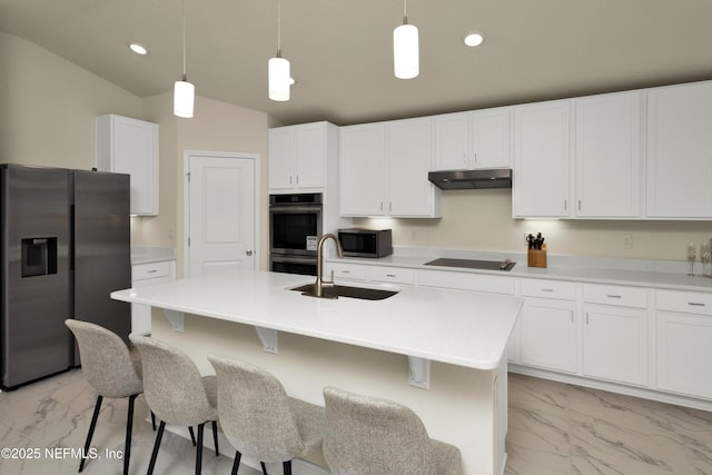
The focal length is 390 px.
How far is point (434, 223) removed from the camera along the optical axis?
418 cm

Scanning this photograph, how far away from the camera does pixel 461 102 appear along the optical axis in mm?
3732

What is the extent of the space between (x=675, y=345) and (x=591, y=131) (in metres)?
1.71

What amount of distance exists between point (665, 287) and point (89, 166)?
18.0 ft

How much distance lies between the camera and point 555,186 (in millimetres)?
3307

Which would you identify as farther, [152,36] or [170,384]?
[152,36]

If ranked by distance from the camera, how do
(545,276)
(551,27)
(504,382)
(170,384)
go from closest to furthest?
(170,384) → (504,382) → (551,27) → (545,276)

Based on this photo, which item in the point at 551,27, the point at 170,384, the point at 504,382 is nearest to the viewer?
the point at 170,384

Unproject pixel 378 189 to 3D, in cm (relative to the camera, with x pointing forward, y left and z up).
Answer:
(411, -24, 51)

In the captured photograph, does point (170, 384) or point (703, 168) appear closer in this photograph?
point (170, 384)

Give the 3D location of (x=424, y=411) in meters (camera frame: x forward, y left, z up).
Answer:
(1.64, -0.29, -0.74)

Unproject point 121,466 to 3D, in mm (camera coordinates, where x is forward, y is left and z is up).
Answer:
(2123, 1291, -1264)

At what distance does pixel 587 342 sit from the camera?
300cm

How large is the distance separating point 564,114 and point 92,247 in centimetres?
430

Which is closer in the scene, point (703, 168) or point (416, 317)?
point (416, 317)

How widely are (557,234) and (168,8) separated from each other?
3.83 metres

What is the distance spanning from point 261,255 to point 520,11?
342cm

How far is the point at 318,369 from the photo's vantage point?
1.90m

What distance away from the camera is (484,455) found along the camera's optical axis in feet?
5.02

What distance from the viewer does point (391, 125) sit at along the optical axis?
4.03 m

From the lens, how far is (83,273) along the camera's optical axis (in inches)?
135

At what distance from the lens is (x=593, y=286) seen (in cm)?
295

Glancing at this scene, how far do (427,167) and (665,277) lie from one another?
84.2 inches
